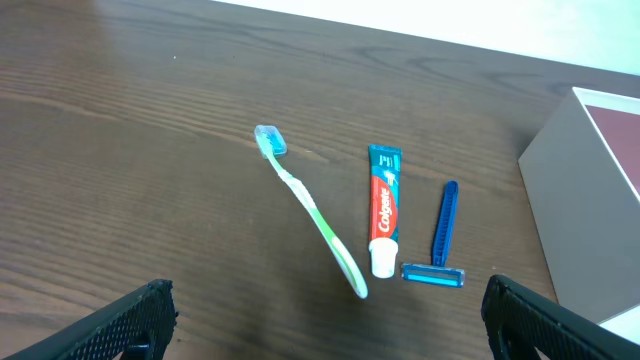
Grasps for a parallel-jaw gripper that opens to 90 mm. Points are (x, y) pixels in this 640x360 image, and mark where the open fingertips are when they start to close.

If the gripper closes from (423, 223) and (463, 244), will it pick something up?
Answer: Yes

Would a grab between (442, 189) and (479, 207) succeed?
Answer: No

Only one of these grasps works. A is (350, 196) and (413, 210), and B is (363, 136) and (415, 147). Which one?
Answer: A

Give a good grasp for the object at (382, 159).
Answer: [[356, 197], [407, 208]]

